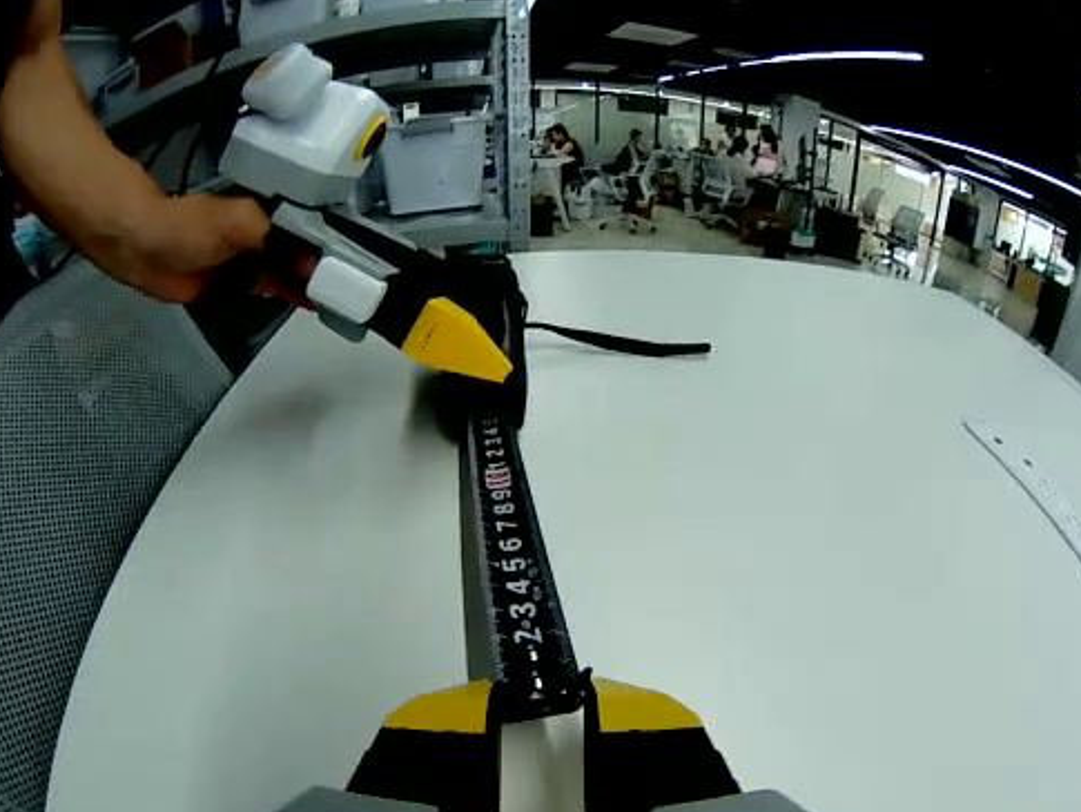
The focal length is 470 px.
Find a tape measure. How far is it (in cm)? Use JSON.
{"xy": [531, 654], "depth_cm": 12.1}
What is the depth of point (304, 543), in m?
0.191
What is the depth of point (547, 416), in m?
0.269
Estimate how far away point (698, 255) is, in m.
0.592
